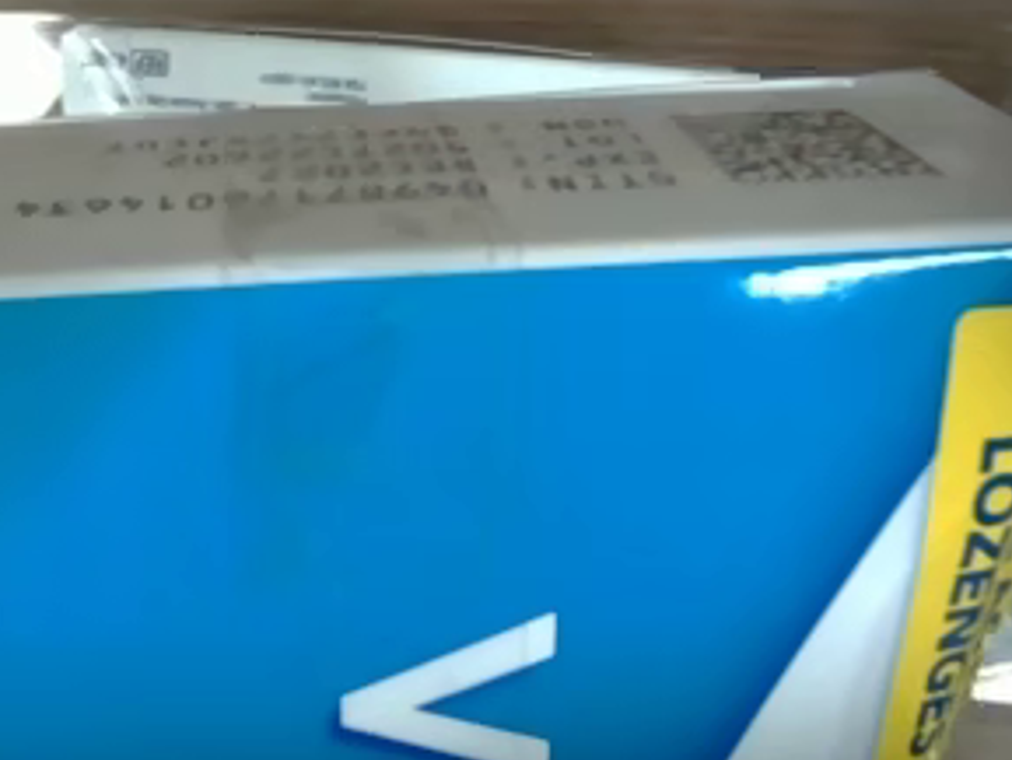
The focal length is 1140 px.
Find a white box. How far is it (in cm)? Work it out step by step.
Pixel: (295, 71)
Edges: (61, 70), (681, 70)
Span in pixels = 681 - 61 = 620 px
Physical span ≈ 9.5 cm
Distance = focal length · physical span / span in pixels = 1140 · 9.5 / 620 = 17.5 cm
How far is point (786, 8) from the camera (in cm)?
16.3
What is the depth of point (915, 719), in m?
0.066
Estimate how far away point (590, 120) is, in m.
0.065
